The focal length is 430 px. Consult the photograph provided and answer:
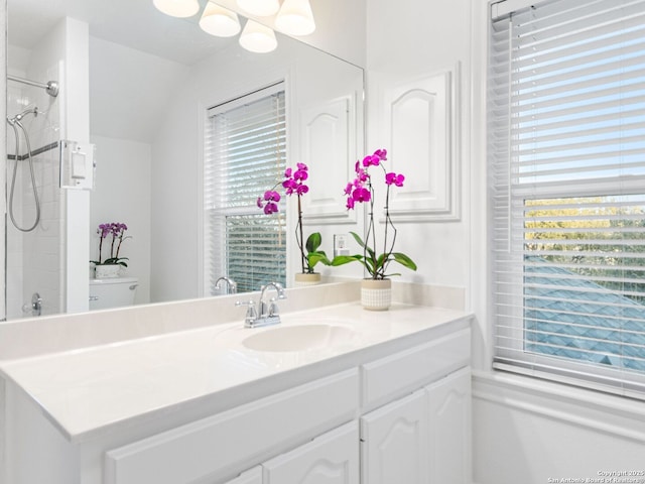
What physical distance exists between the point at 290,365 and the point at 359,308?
885 millimetres

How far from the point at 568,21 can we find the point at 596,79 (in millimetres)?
247

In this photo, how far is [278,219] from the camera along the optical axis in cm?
173

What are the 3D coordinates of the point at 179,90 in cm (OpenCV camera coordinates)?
(-48, -51, 144)

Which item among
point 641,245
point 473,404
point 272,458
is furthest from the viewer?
point 473,404

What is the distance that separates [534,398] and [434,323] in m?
0.48

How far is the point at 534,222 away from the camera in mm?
1641

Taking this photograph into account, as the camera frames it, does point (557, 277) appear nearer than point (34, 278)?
No

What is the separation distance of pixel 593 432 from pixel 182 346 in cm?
139

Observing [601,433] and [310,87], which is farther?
[310,87]

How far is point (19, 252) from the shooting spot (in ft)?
3.60

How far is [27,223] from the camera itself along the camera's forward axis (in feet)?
3.65

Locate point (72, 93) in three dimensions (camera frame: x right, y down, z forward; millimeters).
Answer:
(-689, -409, 1171)

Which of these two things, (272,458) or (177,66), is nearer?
(272,458)

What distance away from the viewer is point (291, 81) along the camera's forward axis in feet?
5.72

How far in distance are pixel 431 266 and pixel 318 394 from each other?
0.97 m

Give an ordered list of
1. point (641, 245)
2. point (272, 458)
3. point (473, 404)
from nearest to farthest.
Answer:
point (272, 458)
point (641, 245)
point (473, 404)

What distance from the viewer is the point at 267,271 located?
1.67m

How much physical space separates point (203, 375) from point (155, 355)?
0.78 feet

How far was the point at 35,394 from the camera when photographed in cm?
83

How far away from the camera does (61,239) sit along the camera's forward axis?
1.17m

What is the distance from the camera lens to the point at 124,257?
1.30 m

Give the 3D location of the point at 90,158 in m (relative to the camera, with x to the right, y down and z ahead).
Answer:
(-0.66, -0.24, 1.21)
